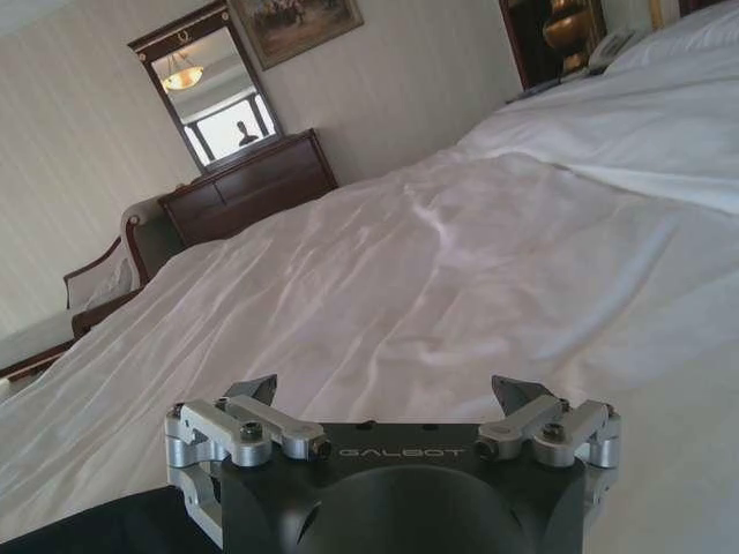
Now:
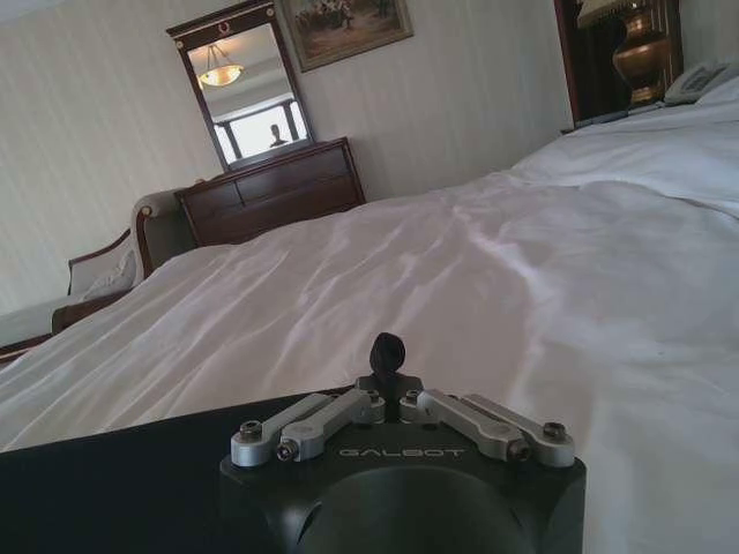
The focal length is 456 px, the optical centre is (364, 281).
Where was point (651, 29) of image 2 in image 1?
[572, 2]
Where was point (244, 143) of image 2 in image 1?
[213, 142]
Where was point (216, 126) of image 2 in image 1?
[186, 128]
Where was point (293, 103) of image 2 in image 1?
[257, 97]
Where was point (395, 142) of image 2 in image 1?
[359, 127]
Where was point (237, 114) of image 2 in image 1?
[203, 114]
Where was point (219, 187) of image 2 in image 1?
[200, 189]
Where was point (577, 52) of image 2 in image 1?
[519, 23]
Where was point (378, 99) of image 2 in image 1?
[338, 88]
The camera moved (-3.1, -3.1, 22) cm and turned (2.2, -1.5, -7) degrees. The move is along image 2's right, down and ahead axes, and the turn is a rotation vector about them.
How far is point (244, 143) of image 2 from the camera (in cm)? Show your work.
Match in image 1: (213, 142)
Lens distortion: small
With the camera's turn undone = (213, 142) rotated by (-2.2, 1.5, 7) degrees = (244, 146)
Shift in y = 146 - 143 = 3 px, too small to triangulate
Depth ~ 322.7 cm
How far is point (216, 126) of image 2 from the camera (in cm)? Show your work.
Match in image 1: (186, 128)
Lens distortion: small
With the camera's turn undone = (186, 128) rotated by (-2.2, 1.5, 7) degrees = (220, 129)
Shift in x = 220 - 216 = 4 px, too small to triangulate
Depth ~ 318.4 cm
